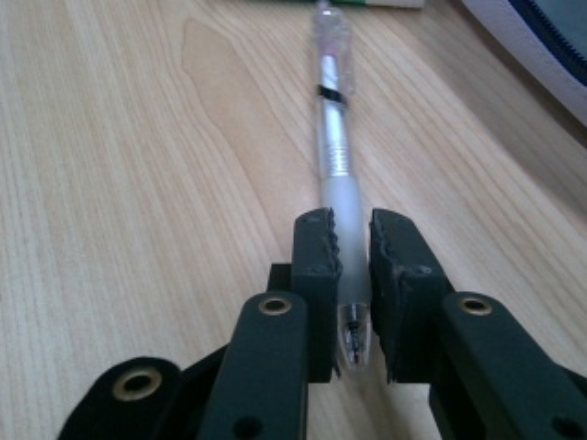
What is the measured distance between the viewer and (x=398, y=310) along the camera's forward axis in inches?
2.90

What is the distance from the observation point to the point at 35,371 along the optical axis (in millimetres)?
105

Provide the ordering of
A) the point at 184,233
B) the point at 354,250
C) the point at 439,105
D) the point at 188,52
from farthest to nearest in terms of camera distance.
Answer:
the point at 188,52, the point at 439,105, the point at 184,233, the point at 354,250

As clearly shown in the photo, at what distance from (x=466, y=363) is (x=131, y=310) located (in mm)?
88

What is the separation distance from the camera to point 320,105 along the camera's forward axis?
0.143 meters

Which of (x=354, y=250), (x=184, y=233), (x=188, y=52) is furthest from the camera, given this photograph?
(x=188, y=52)

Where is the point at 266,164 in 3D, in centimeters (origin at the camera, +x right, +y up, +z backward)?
(-0.9, 1.9, -13.4)

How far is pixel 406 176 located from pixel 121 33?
13.8 cm

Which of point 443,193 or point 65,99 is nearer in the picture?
point 443,193

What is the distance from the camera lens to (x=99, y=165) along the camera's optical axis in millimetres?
139

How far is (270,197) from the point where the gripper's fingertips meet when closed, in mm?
32

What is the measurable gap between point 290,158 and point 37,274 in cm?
8.3

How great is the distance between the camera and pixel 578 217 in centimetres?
11.6

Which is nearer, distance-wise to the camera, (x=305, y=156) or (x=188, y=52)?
(x=305, y=156)

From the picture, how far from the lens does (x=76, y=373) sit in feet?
0.341

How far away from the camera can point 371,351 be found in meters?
0.086

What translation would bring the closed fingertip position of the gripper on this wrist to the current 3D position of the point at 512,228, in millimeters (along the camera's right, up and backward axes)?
(50, 6, -4)

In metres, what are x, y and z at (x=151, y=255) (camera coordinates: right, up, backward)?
(-0.042, -0.011, -0.120)

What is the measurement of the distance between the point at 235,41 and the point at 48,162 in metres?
0.086

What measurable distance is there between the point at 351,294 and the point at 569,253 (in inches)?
2.74

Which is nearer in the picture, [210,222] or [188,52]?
[210,222]

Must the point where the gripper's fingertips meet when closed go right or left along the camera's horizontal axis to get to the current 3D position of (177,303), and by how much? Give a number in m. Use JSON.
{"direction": "left", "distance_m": 0.048}

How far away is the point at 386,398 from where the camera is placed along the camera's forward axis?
0.095 metres

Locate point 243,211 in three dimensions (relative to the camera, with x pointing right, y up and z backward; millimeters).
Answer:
(-15, 3, -125)

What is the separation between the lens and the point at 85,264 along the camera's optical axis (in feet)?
0.393

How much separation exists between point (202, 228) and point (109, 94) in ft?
0.245

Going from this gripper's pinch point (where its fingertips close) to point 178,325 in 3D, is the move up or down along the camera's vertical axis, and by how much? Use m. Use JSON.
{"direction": "down", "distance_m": 0.020}
